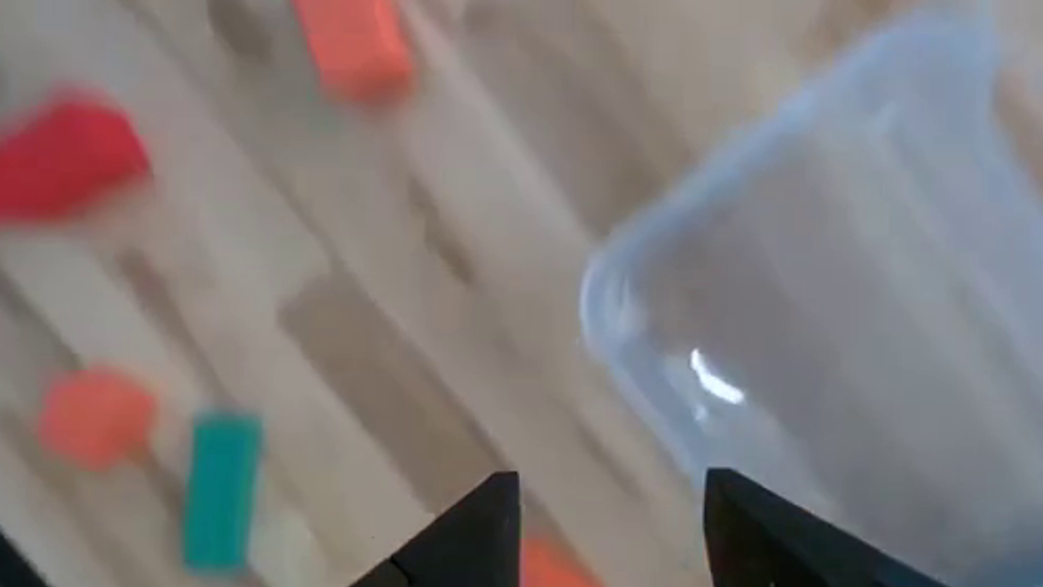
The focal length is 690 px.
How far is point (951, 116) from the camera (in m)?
0.264
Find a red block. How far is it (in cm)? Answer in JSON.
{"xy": [41, 169], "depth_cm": 27.1}
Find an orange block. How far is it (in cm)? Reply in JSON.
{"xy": [95, 421], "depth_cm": 28.3}
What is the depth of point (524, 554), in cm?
31.3
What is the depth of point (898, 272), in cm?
27.6
